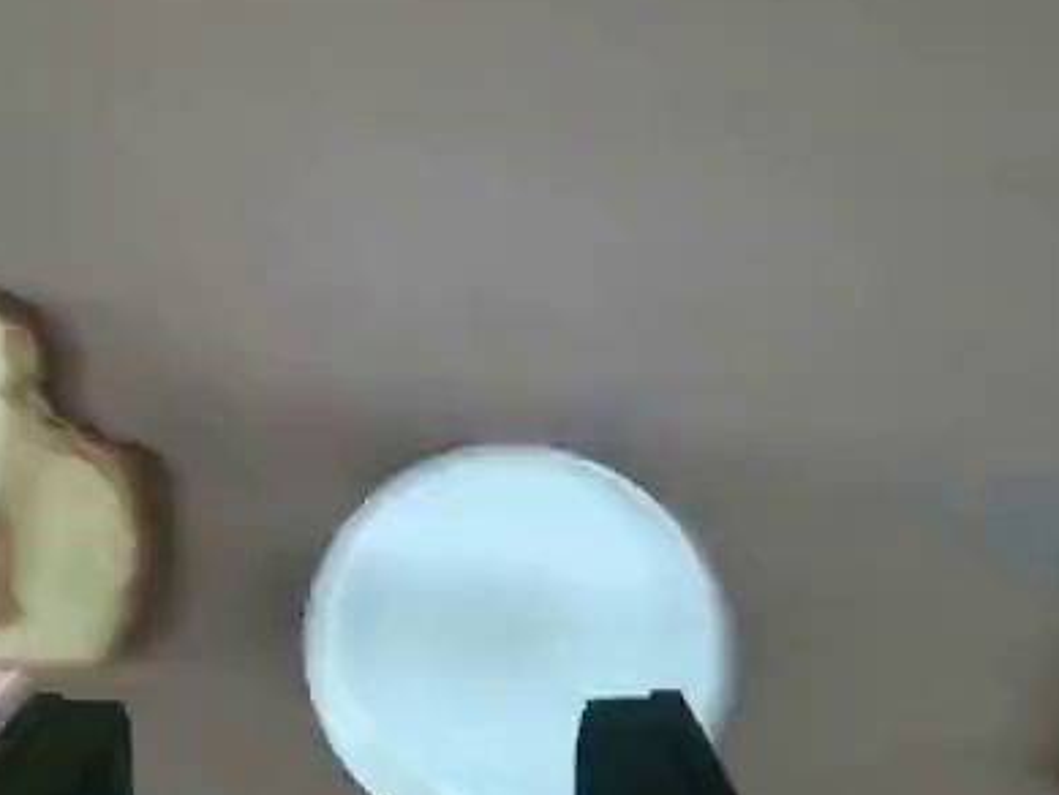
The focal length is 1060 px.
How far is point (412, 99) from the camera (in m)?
0.481
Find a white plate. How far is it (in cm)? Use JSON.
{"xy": [507, 589], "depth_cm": 48.7}
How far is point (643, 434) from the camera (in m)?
0.484
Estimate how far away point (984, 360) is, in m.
0.476
